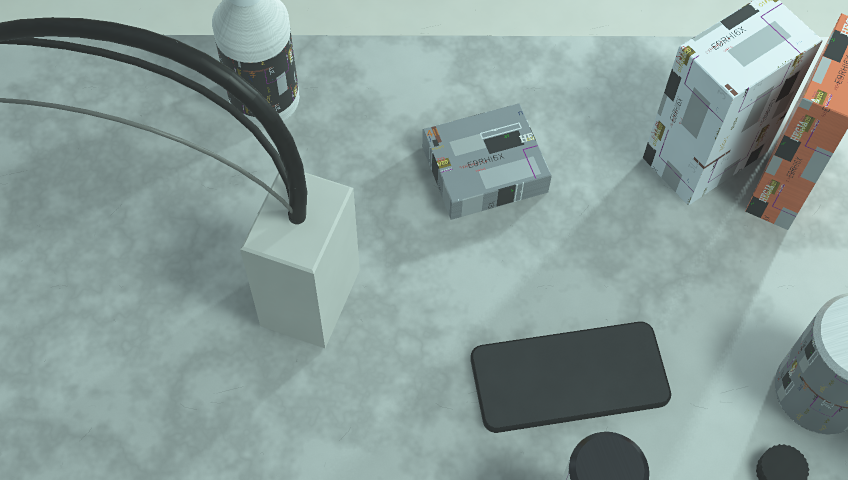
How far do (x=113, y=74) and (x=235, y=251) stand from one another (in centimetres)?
22.2

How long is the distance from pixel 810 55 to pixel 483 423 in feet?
1.26

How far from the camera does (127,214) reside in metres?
1.01

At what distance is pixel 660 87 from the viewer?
3.552ft

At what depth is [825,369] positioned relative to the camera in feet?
2.77

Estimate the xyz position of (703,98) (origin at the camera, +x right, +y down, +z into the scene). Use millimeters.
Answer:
(217, -110, 915)

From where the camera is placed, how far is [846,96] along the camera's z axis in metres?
0.87

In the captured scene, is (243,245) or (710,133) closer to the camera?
(243,245)

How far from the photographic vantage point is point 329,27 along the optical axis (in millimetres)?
1952

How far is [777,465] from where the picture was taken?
2.941 feet

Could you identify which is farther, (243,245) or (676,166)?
(676,166)

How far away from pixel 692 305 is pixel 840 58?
0.23m

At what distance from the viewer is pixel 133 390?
935mm

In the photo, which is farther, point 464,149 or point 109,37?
point 464,149

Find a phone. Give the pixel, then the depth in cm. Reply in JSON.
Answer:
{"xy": [569, 376], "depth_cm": 93.7}

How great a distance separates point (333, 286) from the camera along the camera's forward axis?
35.80 inches

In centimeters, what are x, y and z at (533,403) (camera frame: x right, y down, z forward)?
(8.6, 12.9, 92.6)

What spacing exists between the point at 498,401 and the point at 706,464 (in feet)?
0.55
